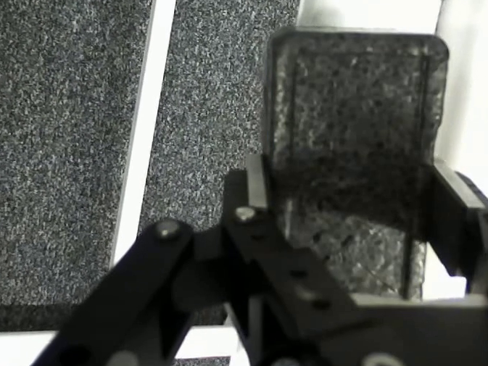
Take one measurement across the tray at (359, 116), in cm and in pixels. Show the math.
Real size ≈ 5.1 cm
Edge pixels: (263, 151), (425, 167)
Size in the image = √((425 − 263)² + (167 − 151)²) = 163 px
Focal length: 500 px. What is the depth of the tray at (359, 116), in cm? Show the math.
Depth = focal length × real size ÷ size in the image = 500 × 5.1 ÷ 163 = 15.6 cm
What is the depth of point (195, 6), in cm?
94.9
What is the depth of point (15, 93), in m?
0.856
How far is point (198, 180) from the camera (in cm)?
100.6
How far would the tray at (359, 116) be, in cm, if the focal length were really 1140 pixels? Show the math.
Depth = focal length × real size ÷ size in the image = 1140 × 5.1 ÷ 163 = 35.7 cm
